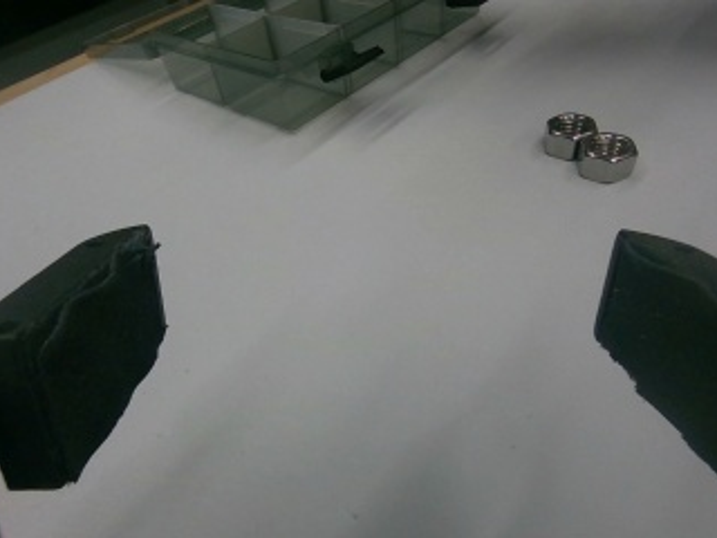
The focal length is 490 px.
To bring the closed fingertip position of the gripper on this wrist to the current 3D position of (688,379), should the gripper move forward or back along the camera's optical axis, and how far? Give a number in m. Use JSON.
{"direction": "back", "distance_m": 0.038}

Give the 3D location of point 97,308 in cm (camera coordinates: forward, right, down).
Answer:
(7.5, -4.1, 0.6)

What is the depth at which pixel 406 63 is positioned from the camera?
12.59 inches

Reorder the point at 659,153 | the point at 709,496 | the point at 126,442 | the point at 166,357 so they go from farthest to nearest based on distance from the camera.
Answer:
the point at 659,153 → the point at 166,357 → the point at 126,442 → the point at 709,496

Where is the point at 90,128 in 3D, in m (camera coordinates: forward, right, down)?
(0.314, -0.177, -0.092)

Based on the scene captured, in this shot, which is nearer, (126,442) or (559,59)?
(126,442)

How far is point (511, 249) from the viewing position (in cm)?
19.2

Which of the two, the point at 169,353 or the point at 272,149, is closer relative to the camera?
the point at 169,353

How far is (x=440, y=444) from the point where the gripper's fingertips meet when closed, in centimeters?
5.9

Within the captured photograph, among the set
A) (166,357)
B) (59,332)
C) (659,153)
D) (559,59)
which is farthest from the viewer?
(559,59)

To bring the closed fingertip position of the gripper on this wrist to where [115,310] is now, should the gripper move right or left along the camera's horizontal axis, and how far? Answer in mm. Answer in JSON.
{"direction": "left", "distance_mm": 47}

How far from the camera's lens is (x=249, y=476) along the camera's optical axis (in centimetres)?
14.0

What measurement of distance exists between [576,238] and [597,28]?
0.216m

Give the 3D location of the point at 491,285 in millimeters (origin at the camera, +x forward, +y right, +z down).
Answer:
(180, 49, 6)

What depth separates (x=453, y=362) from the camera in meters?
0.159

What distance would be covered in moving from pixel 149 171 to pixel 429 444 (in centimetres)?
21.4

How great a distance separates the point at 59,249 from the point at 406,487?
0.639 feet

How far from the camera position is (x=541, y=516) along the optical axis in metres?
0.124

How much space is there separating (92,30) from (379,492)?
1.868 m

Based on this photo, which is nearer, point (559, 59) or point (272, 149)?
point (272, 149)

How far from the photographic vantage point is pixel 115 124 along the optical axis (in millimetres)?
314

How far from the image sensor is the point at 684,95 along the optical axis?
0.256m

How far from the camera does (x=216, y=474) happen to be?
0.465ft

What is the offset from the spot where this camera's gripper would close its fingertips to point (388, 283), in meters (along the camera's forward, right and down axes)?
(0.075, 0.005, 0.004)

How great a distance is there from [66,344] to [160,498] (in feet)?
0.295

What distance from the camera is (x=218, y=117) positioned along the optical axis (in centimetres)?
30.3

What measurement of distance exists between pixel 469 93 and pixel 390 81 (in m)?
0.051
